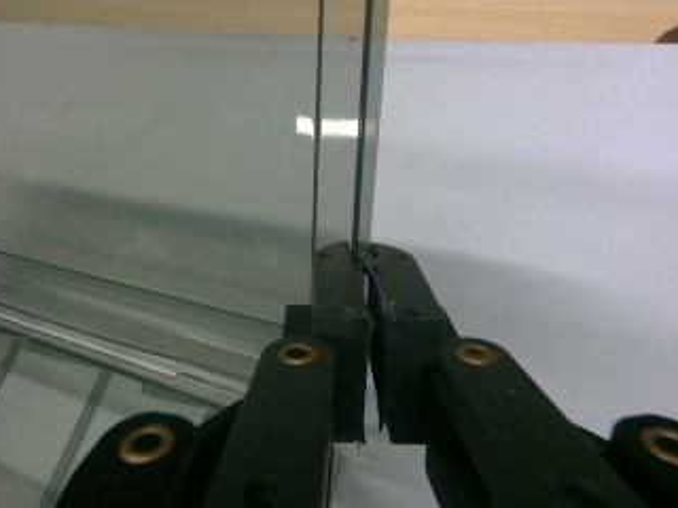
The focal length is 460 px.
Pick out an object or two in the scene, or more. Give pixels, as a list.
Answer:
- lid [134, 159]

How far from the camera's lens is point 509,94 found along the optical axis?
0.180 meters

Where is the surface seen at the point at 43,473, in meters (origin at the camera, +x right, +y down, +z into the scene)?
(-0.107, 0.080, 0.161)

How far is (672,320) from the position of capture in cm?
13.7

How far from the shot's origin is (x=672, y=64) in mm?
169

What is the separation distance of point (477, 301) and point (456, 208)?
0.035 metres

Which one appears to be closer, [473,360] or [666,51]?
[473,360]

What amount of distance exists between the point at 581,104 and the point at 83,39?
249 mm

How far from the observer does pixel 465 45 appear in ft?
0.634

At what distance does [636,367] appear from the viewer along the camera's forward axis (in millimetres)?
135

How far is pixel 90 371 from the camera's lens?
6.79 inches

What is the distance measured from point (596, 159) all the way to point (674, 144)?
24 mm

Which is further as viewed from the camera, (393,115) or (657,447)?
(393,115)

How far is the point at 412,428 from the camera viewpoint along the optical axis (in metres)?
0.079

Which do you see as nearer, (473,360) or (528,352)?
(473,360)

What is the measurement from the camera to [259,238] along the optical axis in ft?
0.597

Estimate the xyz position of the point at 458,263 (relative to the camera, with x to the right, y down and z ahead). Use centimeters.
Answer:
(4.0, 0.3, 15.8)
